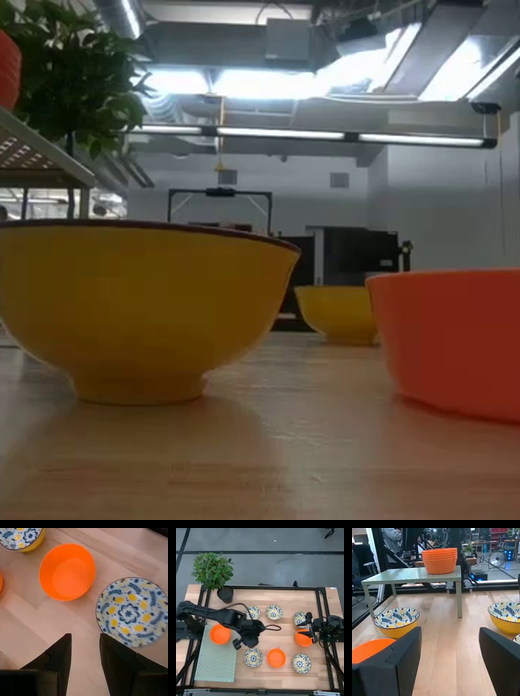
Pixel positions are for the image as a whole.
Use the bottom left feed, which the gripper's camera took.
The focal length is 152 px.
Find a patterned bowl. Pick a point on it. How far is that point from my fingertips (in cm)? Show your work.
Where the fingertips would meet: pixel (86, 640), depth: about 11.0 cm
Patterned bowl: pixel (133, 612), depth: about 30.6 cm
Ahead = object depth - fingertip depth = 30.6 - 11.0 = 19.6 cm
Right of the fingertips: about 11.2 cm
Down from the fingertips: about -2.2 cm
Straight-line distance = sqrt(ahead^2 + right^2 + down^2) = sqrt(19.6^2 + 11.2^2 + (-2.2)^2) = 22.7 cm
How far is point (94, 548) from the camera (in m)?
0.348
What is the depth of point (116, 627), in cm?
30.5
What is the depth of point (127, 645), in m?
0.261
